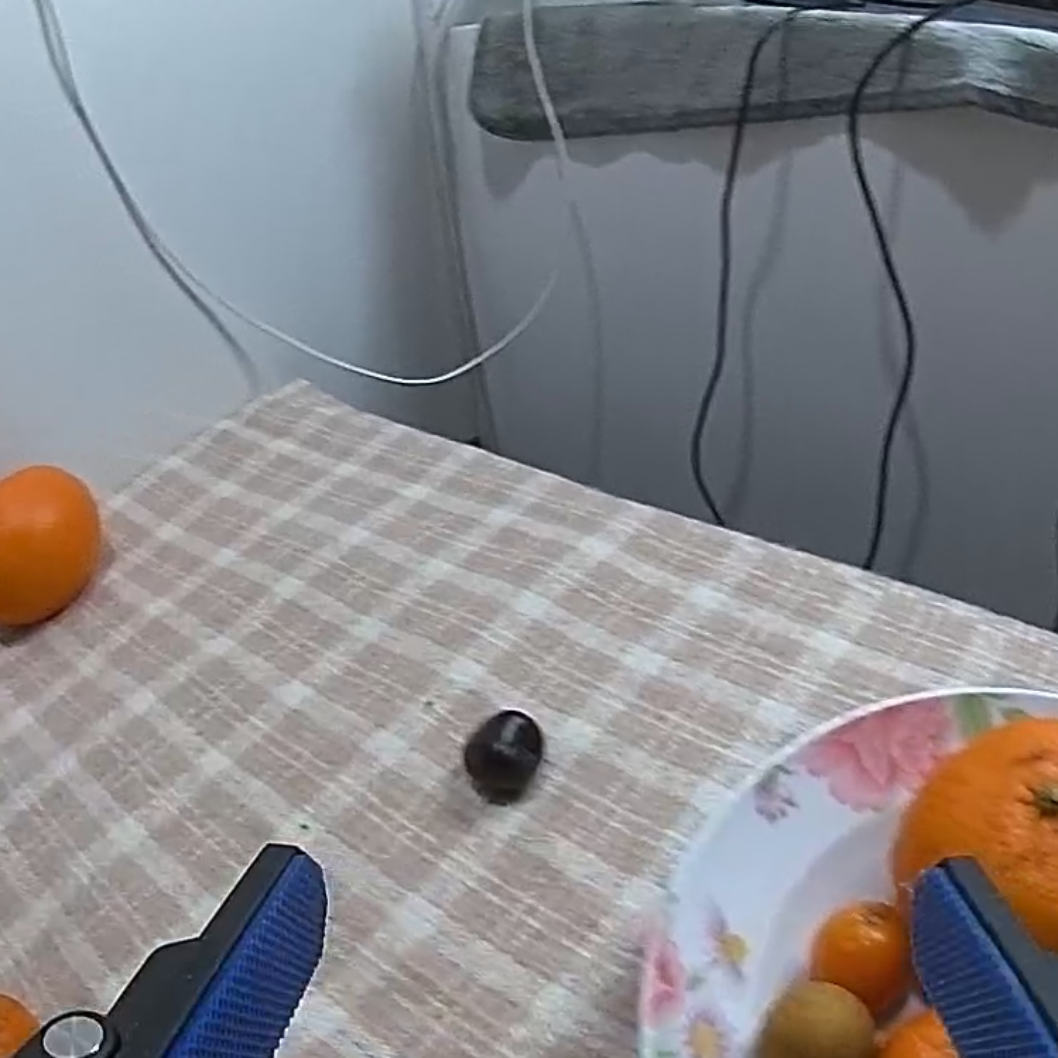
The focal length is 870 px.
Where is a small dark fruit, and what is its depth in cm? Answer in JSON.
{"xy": [506, 749], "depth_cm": 24.5}
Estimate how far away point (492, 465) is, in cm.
38.6
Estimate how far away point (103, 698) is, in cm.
29.3
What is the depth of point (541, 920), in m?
0.222
